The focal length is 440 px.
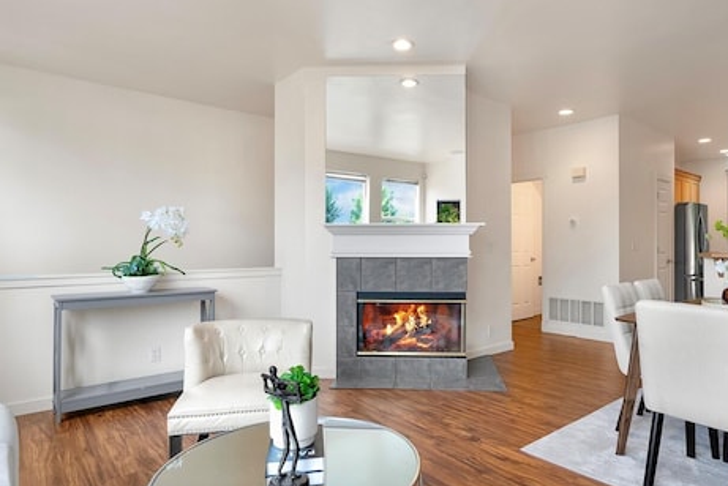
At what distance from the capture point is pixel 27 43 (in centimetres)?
368

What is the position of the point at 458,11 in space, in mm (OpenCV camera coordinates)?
(640, -1530, 2833)

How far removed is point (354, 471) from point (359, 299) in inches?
89.7

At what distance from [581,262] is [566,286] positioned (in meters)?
0.38

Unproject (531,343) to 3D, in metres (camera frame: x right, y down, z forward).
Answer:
(2.04, 1.21, 5.04)

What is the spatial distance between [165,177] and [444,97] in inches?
118

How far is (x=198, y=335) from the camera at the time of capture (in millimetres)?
2549

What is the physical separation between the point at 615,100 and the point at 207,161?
4493 mm

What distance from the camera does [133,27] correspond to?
333 cm

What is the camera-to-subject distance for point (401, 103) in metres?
3.91

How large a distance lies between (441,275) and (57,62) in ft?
12.1

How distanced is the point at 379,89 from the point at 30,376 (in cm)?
345

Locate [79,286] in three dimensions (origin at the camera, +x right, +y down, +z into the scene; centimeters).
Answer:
(-210, 33, 358)

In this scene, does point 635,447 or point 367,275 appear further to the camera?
point 367,275

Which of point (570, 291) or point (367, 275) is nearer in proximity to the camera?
point (367, 275)

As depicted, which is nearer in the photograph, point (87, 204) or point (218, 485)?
point (218, 485)

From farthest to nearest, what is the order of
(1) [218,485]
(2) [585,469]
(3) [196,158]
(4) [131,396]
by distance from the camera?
(3) [196,158]
(4) [131,396]
(2) [585,469]
(1) [218,485]

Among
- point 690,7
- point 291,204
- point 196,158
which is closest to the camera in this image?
point 690,7

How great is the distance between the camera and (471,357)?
437 cm

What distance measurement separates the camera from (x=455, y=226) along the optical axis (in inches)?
144

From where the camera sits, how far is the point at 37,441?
2.92 meters

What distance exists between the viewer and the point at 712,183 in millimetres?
7310

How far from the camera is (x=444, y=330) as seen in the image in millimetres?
3759
